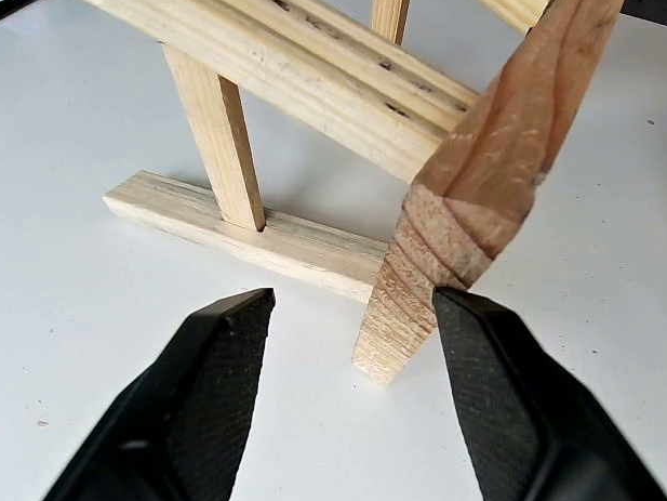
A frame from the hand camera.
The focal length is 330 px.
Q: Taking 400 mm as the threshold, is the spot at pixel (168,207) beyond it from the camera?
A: no
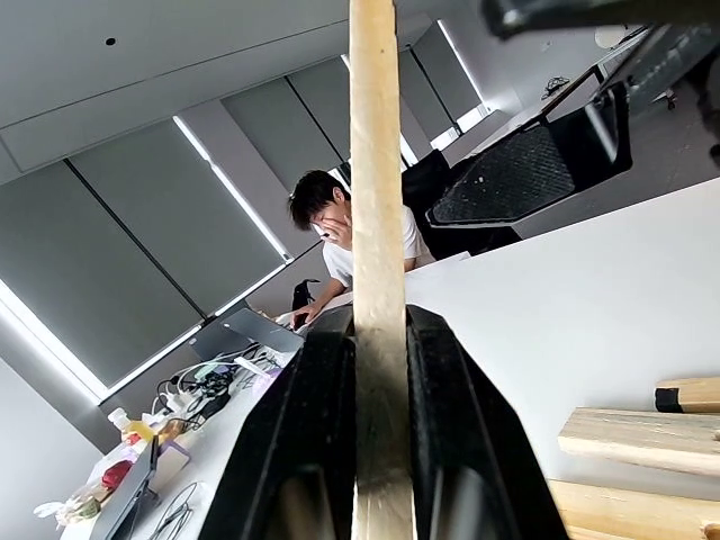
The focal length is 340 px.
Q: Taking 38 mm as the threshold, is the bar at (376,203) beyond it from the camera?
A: yes
